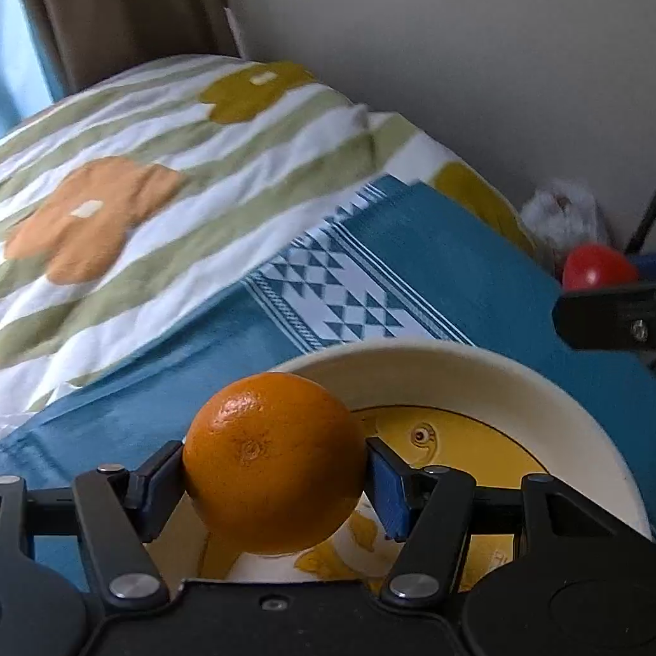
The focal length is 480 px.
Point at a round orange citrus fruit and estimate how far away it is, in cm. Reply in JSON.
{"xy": [274, 451], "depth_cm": 12.0}
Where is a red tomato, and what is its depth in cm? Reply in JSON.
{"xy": [592, 264], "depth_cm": 12.3}
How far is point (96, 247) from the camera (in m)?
0.624
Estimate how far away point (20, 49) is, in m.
1.026
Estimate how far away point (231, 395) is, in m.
0.132
